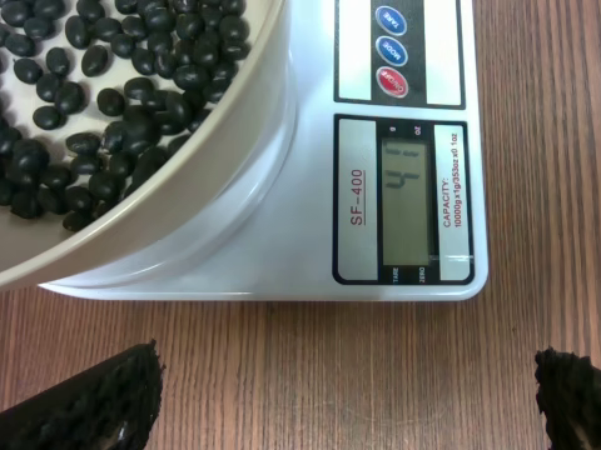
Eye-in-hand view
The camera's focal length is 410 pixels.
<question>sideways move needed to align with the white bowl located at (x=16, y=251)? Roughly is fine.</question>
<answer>Left 4 inches.</answer>
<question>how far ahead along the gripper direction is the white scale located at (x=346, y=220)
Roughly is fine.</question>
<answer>3 inches.</answer>
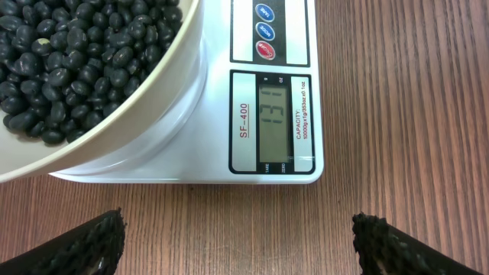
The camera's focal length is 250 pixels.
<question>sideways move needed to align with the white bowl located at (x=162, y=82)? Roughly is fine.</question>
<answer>Left 1 inch.</answer>
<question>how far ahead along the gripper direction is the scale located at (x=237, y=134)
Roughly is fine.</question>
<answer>3 inches.</answer>
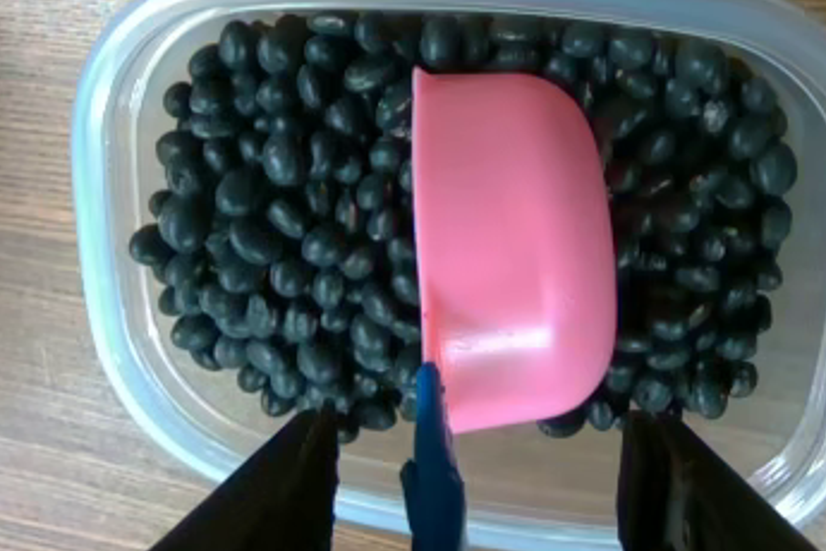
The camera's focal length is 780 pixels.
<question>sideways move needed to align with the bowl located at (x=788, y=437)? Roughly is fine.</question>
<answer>Right 2 inches.</answer>
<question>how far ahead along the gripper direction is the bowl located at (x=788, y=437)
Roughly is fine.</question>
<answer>2 inches.</answer>
